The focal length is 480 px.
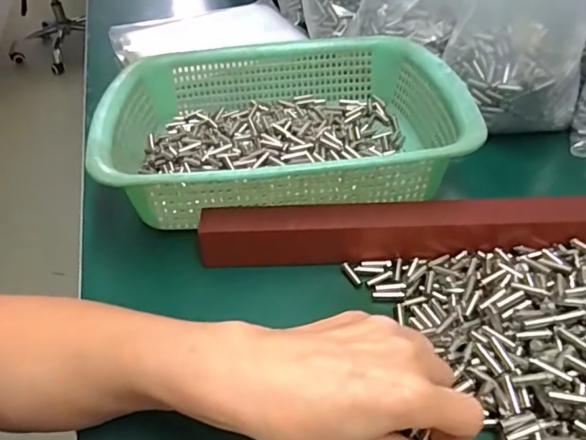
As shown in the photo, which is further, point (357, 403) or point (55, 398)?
point (55, 398)

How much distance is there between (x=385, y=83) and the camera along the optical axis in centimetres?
49.7

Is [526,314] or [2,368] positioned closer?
[2,368]

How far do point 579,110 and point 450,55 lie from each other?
0.446 ft

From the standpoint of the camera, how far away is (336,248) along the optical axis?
356 mm

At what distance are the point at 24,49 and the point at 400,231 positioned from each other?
2694mm

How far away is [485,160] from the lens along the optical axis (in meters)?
0.498

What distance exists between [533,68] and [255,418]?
37.9 cm

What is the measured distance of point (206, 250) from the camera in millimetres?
346

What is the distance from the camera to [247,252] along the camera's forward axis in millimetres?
351

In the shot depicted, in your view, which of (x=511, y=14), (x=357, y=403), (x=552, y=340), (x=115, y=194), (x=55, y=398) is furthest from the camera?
(x=511, y=14)

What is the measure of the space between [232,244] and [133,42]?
433mm

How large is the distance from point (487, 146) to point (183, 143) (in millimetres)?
306

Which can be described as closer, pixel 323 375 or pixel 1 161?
pixel 323 375

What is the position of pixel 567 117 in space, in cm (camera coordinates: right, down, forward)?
(27.0, -10.2, 47.0)

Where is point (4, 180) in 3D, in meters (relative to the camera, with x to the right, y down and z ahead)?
(-1.085, -0.150, 1.762)

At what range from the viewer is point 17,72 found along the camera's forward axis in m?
2.358

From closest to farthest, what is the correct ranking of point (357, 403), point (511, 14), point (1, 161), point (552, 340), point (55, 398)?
1. point (357, 403)
2. point (55, 398)
3. point (552, 340)
4. point (511, 14)
5. point (1, 161)

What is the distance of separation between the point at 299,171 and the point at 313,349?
5.07 inches

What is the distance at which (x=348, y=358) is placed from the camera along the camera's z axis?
0.753ft

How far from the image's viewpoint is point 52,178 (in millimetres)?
1840

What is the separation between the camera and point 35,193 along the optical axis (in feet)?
5.886

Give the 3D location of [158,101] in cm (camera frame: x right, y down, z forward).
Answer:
(-13.9, -12.2, 47.9)
